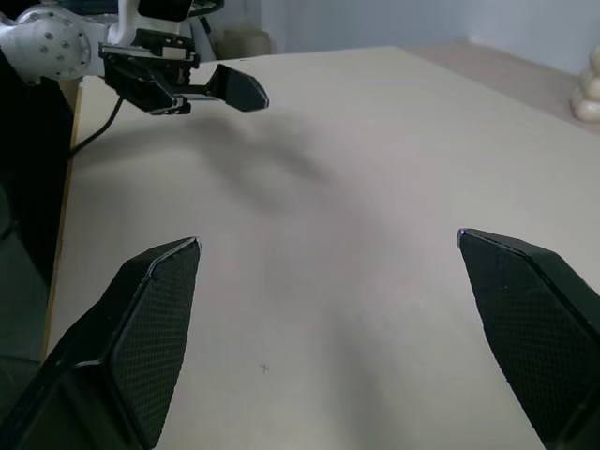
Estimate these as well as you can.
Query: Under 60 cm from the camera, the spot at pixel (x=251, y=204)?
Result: Yes.
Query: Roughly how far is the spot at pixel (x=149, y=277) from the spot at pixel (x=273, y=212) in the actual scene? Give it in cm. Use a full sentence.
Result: Taking depth into account, the spot at pixel (x=149, y=277) and the spot at pixel (x=273, y=212) are 24.0 cm apart.
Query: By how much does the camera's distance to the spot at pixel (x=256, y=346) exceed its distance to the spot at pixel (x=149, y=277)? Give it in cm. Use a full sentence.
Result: The spot at pixel (x=256, y=346) sits deeper in the scene than the spot at pixel (x=149, y=277), by 14.8 cm.
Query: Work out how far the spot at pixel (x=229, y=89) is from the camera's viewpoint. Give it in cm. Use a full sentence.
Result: The distance between the camera and the spot at pixel (x=229, y=89) comes out to 34.2 cm.
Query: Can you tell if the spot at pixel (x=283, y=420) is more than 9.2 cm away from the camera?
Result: Yes.
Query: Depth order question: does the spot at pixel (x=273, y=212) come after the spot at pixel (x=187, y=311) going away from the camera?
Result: Yes.
